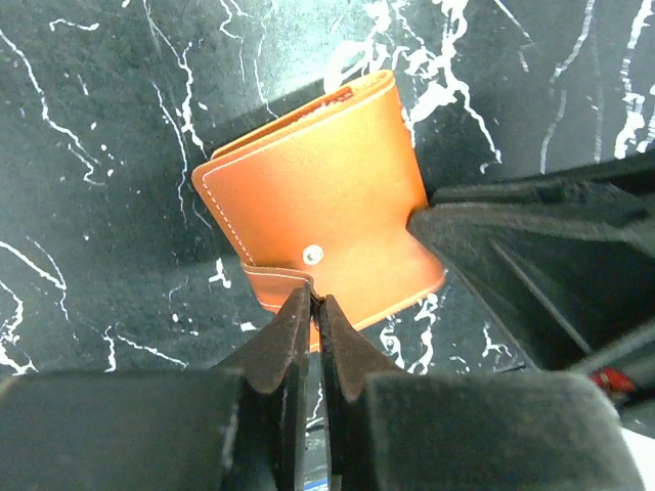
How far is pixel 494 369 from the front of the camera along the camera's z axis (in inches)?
10.58

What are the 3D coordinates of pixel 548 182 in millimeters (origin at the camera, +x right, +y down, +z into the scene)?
(79, -23, 139)

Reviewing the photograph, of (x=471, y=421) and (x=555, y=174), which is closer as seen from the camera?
(x=471, y=421)

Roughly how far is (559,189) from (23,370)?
233mm

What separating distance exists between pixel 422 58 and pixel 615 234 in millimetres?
88

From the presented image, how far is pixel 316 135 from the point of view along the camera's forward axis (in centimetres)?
13.7

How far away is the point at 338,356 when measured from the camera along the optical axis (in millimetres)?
85

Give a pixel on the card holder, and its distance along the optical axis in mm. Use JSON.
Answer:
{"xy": [317, 195], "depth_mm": 150}

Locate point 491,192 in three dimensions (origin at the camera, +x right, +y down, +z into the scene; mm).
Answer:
(66, -21, 154)

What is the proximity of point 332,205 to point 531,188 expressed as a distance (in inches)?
2.84

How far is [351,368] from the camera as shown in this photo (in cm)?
7.8

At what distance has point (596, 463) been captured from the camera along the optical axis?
29 millimetres

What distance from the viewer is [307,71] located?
0.140 meters

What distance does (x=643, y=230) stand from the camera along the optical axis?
3.92 inches

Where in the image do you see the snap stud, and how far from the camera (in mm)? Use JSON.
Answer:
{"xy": [314, 255], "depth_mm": 164}

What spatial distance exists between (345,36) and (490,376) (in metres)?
0.133

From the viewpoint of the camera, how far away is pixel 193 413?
3.2 cm

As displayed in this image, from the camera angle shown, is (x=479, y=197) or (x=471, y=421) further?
(x=479, y=197)

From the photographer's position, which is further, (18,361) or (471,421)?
(18,361)
